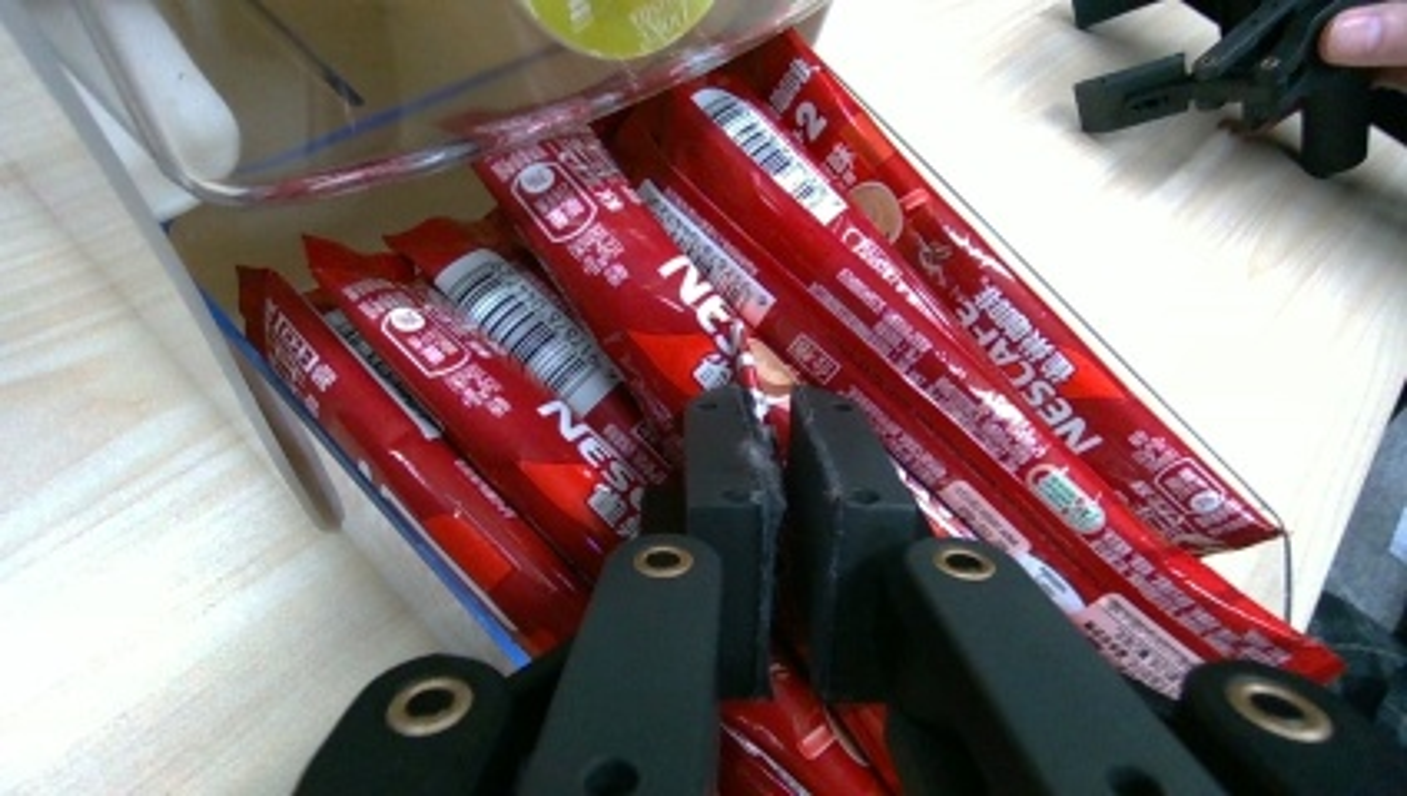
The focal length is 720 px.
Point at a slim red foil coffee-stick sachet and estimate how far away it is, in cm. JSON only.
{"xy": [379, 426], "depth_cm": 10.1}
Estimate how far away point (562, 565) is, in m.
0.097
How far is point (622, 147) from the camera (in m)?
0.135
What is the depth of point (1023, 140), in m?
0.302
